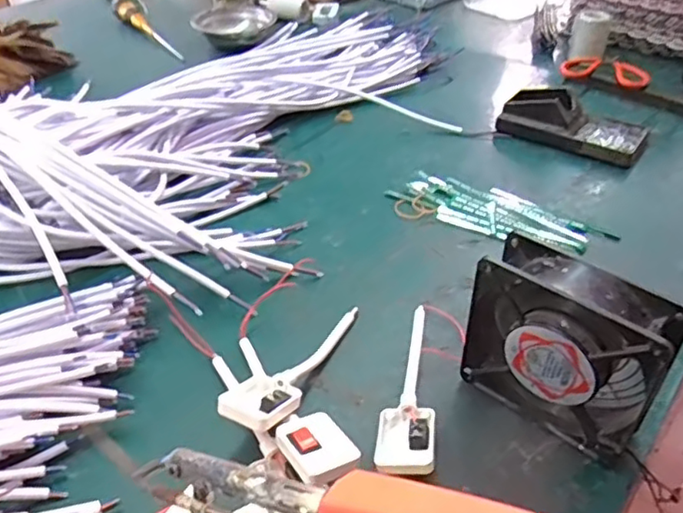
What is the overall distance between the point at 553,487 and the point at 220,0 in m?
1.008

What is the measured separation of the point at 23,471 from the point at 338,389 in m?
0.214

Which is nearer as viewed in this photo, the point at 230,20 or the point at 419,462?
the point at 419,462

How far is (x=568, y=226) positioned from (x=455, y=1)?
699mm

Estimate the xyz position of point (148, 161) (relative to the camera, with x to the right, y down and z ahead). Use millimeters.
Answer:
(-189, -93, 608)

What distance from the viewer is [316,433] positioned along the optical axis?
38.3cm

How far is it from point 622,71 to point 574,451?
0.625 m

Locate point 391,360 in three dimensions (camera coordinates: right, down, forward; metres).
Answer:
(0.039, 0.080, 0.469)

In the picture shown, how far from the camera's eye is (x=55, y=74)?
2.954ft

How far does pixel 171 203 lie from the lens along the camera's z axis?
61.7 centimetres

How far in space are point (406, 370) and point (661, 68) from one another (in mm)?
747

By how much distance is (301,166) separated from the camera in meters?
0.692

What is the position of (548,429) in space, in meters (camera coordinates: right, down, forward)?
(0.144, 0.120, 0.417)

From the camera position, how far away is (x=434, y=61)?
0.898 metres

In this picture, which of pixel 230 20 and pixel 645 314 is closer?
pixel 645 314

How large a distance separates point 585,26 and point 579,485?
2.329 ft

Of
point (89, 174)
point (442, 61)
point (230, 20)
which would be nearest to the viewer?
point (89, 174)

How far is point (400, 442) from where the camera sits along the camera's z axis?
40.3cm

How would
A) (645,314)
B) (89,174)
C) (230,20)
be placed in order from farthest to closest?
(230,20) > (89,174) > (645,314)

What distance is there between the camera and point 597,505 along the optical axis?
382 mm

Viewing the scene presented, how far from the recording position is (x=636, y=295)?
0.358 metres

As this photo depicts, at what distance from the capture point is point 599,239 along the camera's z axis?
23.35 inches

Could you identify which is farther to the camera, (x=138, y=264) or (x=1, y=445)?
(x=138, y=264)
